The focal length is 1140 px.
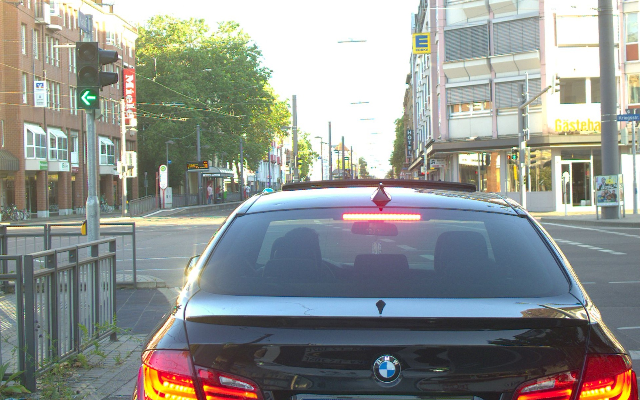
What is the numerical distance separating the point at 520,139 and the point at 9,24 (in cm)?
3618

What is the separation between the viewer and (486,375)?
3.43 meters

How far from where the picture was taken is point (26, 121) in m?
75.5

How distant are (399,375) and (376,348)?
0.55 feet

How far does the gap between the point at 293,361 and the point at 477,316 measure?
59 cm

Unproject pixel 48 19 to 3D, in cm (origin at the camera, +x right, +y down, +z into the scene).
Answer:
(-1865, -1213, 7895)

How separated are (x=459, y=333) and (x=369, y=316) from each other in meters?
0.33

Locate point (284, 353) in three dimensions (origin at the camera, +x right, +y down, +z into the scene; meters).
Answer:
(-0.10, 0.46, 3.39)

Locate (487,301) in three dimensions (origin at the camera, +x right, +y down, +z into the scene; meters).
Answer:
(0.60, 0.37, 4.06)

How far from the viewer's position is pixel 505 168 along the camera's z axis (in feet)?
193

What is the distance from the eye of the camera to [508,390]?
329 cm

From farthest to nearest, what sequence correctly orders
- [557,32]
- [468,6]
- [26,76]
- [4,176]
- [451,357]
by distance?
[26,76] > [4,176] > [468,6] > [557,32] > [451,357]

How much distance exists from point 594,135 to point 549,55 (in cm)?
451

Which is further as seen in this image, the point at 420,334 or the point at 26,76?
the point at 26,76

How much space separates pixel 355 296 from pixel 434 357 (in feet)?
2.56

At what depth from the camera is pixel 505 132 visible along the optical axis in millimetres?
58525

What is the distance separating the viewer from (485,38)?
6463cm

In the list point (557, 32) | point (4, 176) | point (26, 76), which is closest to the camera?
point (557, 32)

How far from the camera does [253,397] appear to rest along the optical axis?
132 inches

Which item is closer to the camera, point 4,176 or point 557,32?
point 557,32

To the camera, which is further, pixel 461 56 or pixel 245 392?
pixel 461 56

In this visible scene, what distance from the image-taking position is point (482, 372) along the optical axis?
335 cm

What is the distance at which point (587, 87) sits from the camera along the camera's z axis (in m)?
62.9
